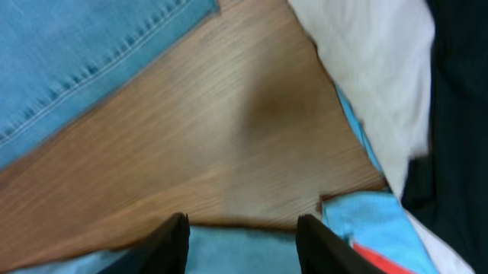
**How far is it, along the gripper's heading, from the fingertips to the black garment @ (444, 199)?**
11.0 cm

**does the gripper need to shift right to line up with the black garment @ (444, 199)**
Yes

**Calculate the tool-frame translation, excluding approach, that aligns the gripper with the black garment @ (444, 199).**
Right by 18.5 cm, down by 7.4 cm

